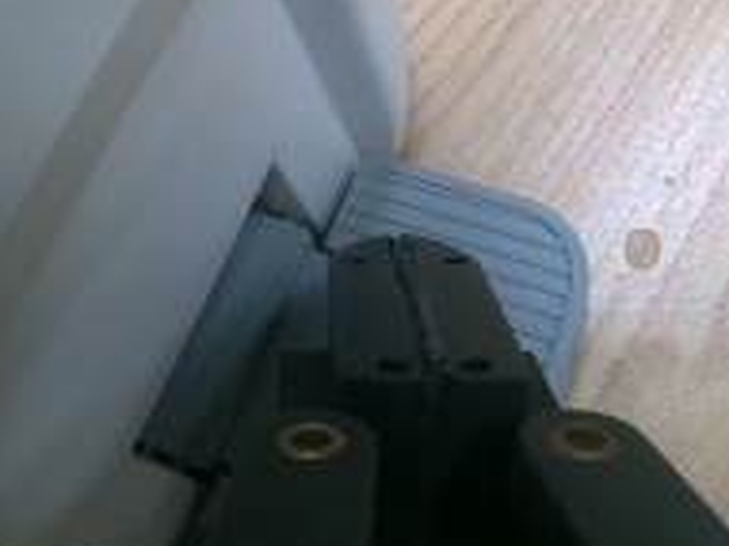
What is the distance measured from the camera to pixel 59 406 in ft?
0.24

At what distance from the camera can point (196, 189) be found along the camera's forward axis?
0.09m

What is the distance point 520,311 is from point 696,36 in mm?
59

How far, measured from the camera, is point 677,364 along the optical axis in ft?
0.37

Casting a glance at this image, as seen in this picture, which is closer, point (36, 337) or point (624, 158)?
point (36, 337)

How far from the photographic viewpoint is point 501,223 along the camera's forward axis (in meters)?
0.11

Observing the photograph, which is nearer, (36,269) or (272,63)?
(36,269)

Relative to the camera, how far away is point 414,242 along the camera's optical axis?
0.323ft

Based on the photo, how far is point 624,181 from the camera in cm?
12.5

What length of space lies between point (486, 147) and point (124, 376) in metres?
0.07

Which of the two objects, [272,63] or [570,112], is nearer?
[272,63]

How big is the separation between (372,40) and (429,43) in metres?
0.04

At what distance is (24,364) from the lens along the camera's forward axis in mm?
65

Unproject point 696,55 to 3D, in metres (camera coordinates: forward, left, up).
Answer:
(0.130, -0.051, 0.034)

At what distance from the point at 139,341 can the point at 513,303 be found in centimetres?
4.7

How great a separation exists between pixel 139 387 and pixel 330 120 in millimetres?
45

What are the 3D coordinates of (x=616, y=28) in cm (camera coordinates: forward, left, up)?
(13.5, -4.0, 3.9)

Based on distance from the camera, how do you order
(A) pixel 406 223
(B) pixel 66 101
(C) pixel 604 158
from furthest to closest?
1. (C) pixel 604 158
2. (A) pixel 406 223
3. (B) pixel 66 101

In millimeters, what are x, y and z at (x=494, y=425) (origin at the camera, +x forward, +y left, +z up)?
(75, -11, -14)

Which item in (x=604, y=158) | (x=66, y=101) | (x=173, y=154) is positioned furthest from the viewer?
(x=604, y=158)

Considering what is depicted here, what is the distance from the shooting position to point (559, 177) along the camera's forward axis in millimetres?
128

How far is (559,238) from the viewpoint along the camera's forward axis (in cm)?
11.5
